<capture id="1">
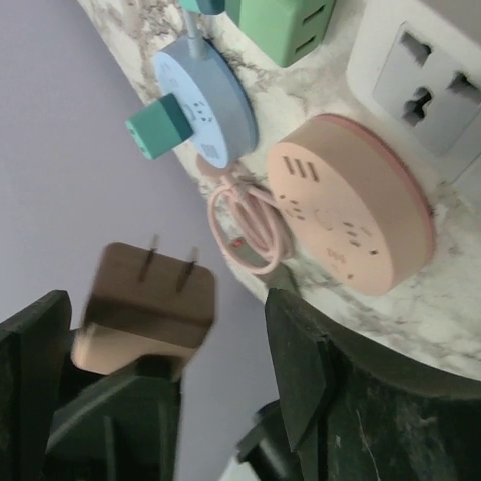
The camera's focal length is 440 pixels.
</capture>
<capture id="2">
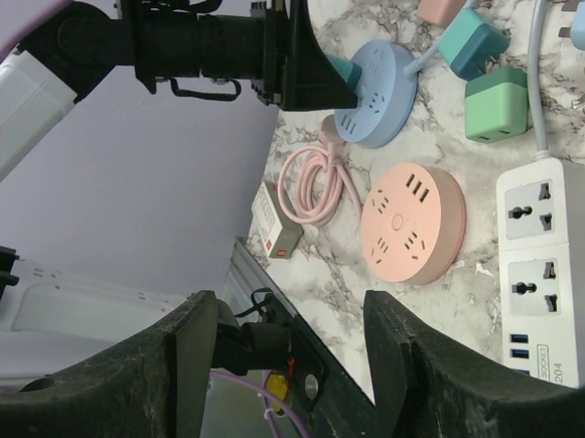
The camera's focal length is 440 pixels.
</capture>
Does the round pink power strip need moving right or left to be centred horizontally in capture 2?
left

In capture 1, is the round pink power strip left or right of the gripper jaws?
right

